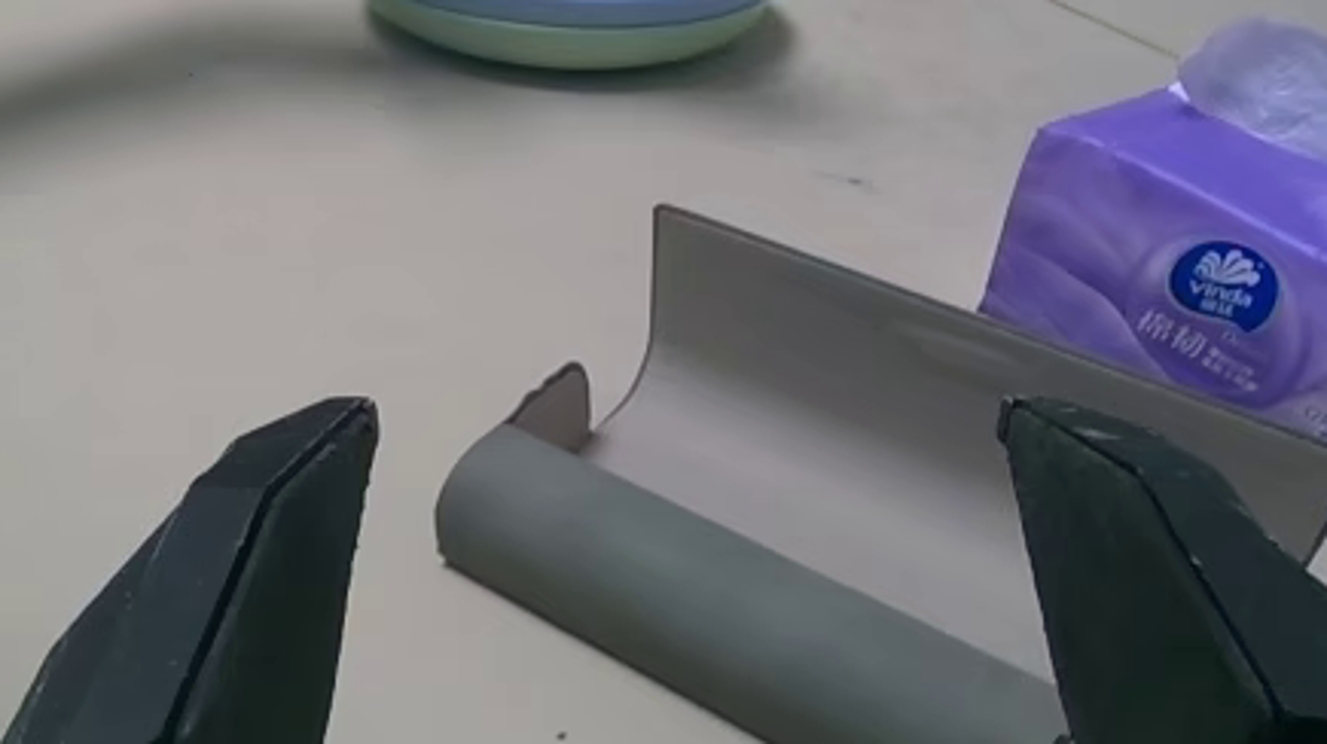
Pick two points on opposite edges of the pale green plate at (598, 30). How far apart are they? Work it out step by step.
Actual size ~ 14.5 cm
Opposite edges: (376, 14), (732, 40)
Size in pixels = sqrt((732 - 376)**2 + (40 - 14)**2) = 357 px
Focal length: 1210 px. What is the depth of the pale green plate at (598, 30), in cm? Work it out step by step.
Distance from the camera = focal length * actual size / size in pixels = 1210 * 14.5 / 357 = 49.1 cm
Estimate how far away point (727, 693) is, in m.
0.22
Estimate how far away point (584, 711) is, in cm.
22.3
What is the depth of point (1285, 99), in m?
0.31
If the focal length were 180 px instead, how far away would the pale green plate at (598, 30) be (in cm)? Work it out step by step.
Distance from the camera = focal length * actual size / size in pixels = 180 * 14.5 / 357 = 7.3 cm
